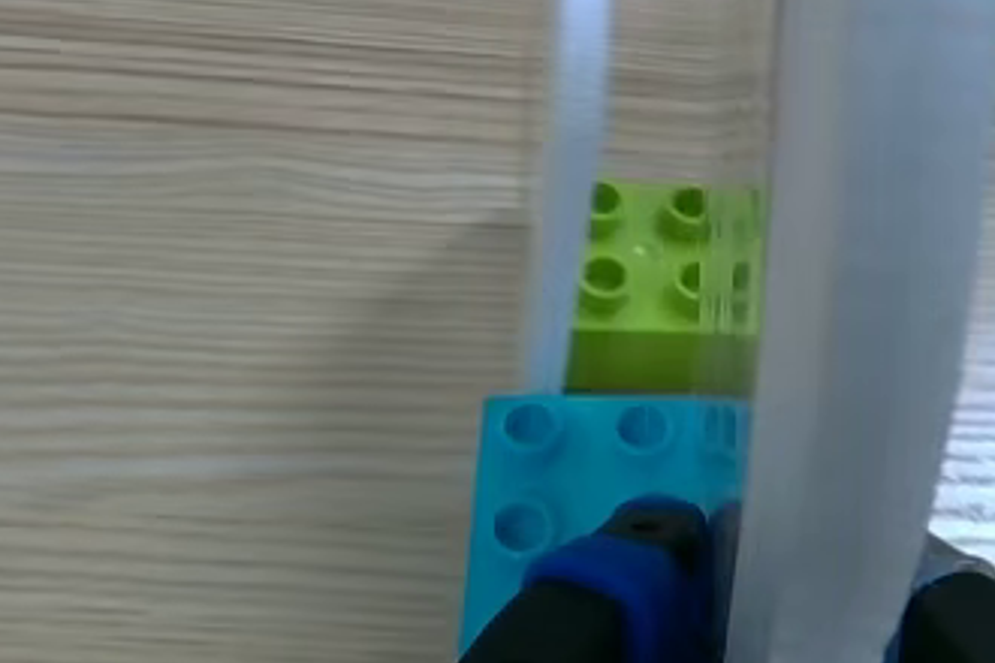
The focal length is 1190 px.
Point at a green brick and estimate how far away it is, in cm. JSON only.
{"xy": [676, 254], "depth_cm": 19.9}
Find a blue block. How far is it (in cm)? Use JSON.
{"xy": [562, 456], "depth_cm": 21.0}
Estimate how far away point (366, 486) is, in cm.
20.1
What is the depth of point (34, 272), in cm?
21.4
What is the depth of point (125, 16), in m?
0.24
